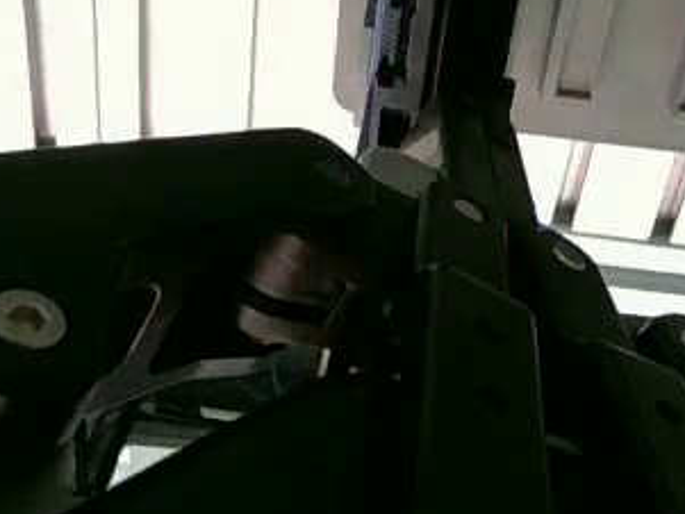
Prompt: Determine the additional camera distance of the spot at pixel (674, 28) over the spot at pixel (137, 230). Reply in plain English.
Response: Roughly 199 mm farther from the camera.

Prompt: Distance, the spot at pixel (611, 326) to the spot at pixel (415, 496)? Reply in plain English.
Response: I'd say 53 mm.

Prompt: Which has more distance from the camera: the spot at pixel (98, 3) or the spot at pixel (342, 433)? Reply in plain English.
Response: The spot at pixel (98, 3) is further.

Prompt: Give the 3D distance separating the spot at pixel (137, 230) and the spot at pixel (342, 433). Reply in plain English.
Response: Around 29 mm, point to point.

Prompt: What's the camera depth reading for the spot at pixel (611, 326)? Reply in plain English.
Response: Its depth is about 114 mm.

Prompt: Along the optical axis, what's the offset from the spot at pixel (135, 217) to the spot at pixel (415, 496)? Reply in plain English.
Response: Just about -22 mm.

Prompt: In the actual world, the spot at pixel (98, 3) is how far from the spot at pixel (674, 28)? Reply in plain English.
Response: About 196 mm apart.

